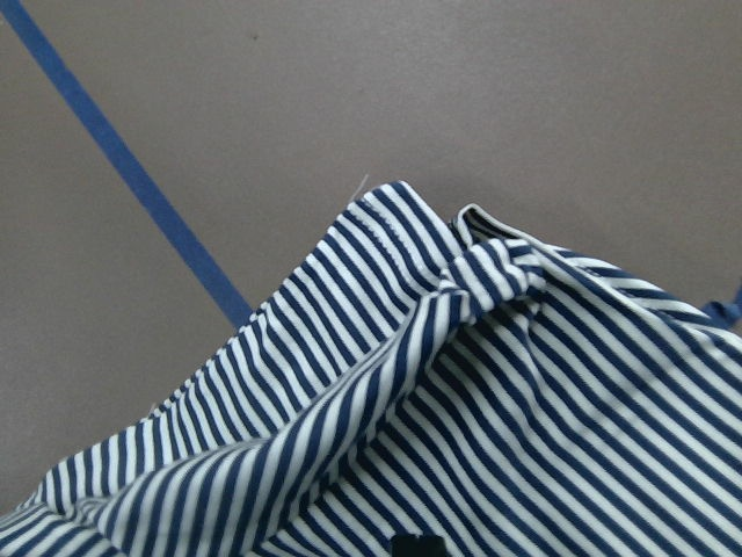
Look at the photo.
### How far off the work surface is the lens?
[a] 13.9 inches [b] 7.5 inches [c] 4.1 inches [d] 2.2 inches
[b]

